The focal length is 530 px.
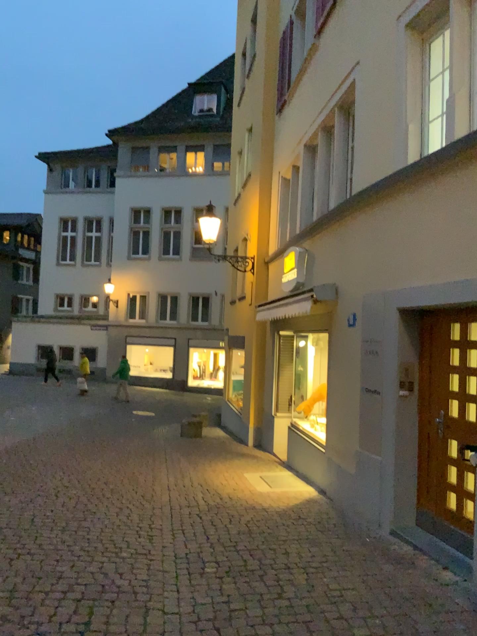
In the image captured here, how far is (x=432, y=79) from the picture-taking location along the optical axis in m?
4.68

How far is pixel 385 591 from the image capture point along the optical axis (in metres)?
3.44

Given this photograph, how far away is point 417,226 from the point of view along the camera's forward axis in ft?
15.0

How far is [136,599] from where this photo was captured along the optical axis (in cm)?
324

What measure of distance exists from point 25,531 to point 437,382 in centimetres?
364

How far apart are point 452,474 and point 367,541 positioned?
90 cm

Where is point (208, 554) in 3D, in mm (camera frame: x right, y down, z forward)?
(-221, 1859, 4039)

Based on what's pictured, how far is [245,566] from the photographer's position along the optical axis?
12.5 feet

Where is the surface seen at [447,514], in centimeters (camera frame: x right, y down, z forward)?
(177, 171, 445)

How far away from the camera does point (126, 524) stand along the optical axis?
15.1ft

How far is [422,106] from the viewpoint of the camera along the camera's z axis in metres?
4.76

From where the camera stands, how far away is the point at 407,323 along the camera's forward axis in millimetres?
4973

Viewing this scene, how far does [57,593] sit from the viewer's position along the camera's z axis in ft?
10.5

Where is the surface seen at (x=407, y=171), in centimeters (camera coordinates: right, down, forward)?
(151, -124, 468)
